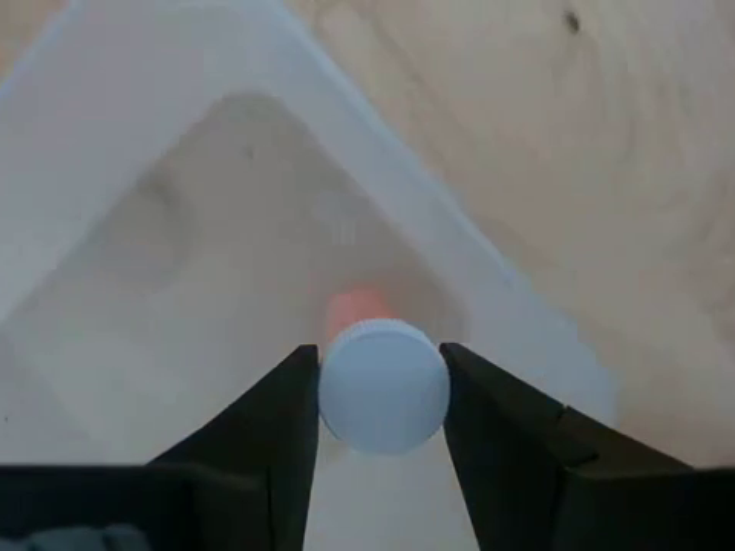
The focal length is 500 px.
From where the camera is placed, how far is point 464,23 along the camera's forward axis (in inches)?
5.78

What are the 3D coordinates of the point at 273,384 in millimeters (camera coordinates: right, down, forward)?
(-16, 18, 82)

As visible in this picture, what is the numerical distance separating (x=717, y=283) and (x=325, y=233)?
0.124 meters

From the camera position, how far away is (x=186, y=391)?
159mm

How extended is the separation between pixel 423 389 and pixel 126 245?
10.6cm

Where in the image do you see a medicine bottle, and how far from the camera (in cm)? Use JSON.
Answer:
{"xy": [382, 381], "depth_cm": 9.8}

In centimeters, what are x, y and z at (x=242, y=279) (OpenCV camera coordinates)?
(-4.0, 0.1, 15.4)

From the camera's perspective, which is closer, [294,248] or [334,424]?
[334,424]

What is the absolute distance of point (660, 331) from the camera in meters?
0.166

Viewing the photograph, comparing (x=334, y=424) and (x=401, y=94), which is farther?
(x=401, y=94)

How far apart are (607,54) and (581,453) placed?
13.1 centimetres

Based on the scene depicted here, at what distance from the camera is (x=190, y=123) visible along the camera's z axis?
0.478 feet

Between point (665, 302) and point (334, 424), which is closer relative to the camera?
point (334, 424)

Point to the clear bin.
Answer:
(144, 262)

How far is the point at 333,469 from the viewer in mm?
166

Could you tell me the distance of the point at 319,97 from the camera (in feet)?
0.483

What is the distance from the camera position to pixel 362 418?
0.324 feet

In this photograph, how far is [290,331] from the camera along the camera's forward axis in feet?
0.519

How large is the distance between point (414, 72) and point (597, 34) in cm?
5.4
